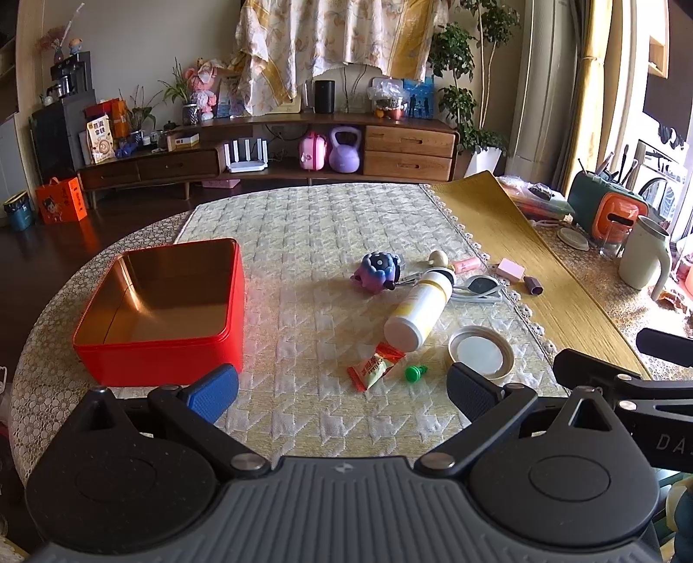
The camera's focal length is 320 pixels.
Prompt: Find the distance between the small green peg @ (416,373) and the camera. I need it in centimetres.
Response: approximately 30.2 centimeters

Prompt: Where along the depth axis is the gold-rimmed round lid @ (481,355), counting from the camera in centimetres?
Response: approximately 31.3 centimeters

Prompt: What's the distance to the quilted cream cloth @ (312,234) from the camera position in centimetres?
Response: approximately 53.6 centimeters

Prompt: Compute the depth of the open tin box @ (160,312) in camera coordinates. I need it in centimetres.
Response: approximately 38.3 centimeters

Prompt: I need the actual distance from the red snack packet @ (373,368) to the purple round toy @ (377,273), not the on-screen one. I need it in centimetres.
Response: approximately 13.0 centimeters

